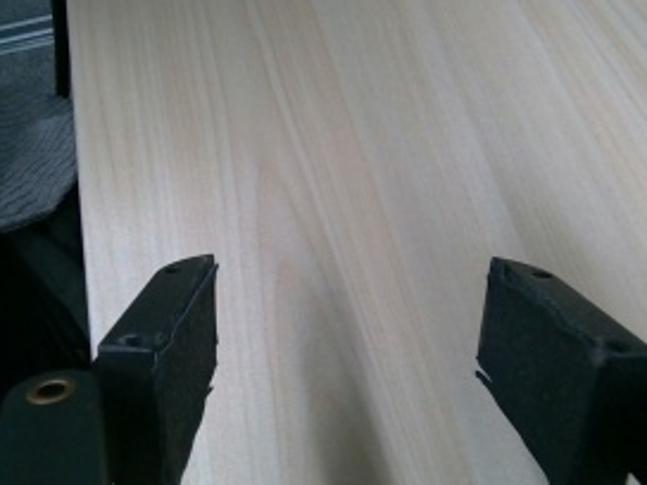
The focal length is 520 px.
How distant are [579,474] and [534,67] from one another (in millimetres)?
170

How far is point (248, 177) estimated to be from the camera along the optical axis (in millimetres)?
189

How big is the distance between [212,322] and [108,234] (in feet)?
0.332

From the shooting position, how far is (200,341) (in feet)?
0.290

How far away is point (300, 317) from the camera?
0.167 metres

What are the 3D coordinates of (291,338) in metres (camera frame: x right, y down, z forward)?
(-0.010, 0.031, 0.164)

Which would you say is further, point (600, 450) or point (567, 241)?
point (567, 241)

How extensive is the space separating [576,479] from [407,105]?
15.2 centimetres

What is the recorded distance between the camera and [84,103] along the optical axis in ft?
0.674

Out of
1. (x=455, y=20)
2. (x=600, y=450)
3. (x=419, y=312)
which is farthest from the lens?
(x=455, y=20)

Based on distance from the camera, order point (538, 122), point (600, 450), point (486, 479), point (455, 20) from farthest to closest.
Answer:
point (455, 20) > point (538, 122) > point (486, 479) > point (600, 450)

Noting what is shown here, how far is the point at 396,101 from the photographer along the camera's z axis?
201 millimetres

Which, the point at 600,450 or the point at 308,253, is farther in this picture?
the point at 308,253

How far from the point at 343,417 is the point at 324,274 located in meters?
0.046

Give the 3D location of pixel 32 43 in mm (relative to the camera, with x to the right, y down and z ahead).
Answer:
(-635, -433, 1101)

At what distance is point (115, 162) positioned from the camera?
0.194 metres

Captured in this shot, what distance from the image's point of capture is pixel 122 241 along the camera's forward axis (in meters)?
0.180

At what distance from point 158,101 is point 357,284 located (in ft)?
0.360

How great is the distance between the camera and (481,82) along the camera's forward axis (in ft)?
0.666

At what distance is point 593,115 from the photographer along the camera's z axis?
0.640 ft

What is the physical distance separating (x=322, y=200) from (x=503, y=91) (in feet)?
0.270

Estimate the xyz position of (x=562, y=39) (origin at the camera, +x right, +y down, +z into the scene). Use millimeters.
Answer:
(94, -80, 210)

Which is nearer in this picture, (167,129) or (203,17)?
(167,129)
